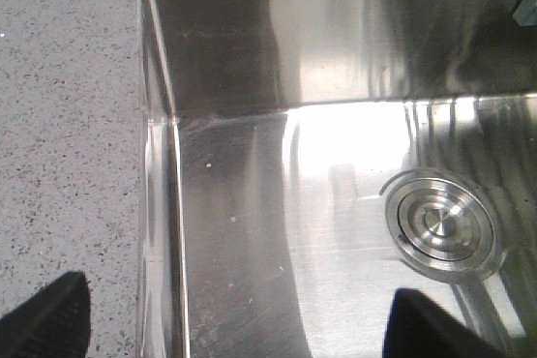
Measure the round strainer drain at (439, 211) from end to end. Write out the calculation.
Actual size ≈ 12.8 cm
Edges: (433, 170), (451, 282)
Size in pixels = sqrt((451 - 433)^2 + (282 - 170)^2) = 113 px
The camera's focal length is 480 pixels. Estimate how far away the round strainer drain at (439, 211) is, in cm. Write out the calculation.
Depth = focal length * actual size / size in pixels = 480 * 12.8 / 113 = 54.4 cm
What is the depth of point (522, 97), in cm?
59.3
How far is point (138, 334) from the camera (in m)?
0.25
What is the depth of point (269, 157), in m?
0.54
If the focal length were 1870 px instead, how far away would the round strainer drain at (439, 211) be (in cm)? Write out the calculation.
Depth = focal length * actual size / size in pixels = 1870 * 12.8 / 113 = 211.8 cm
